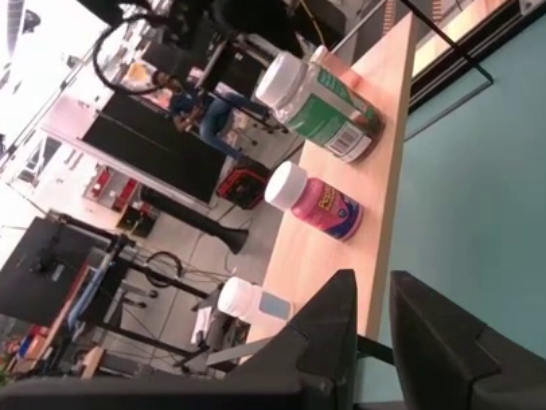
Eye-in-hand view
Find the true width of the pink medicine bottle. [centimeters] -> 3.6 centimeters
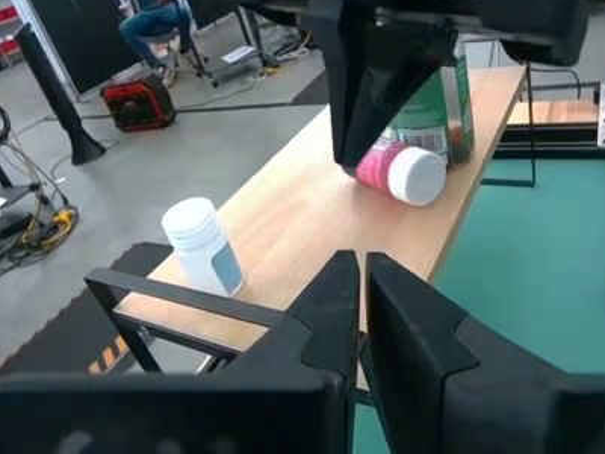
Find the true width of the white cap at 419,168. [centimeters] -> 3.9 centimeters
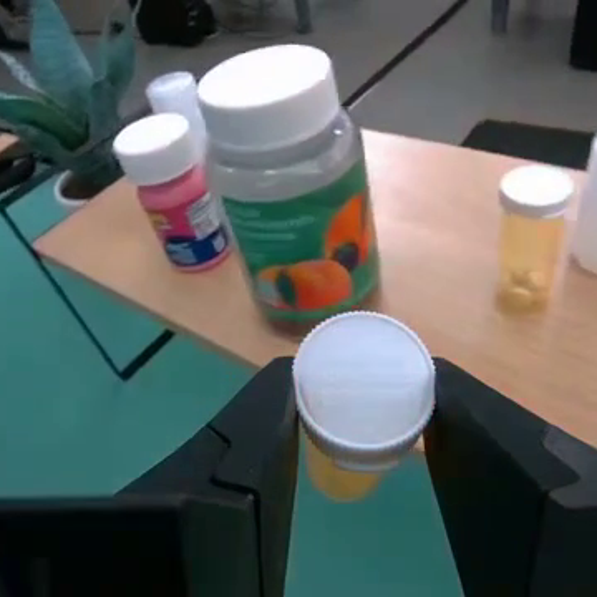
Find the true width of the yellowish bottle at 536,189. [centimeters] -> 2.6 centimeters
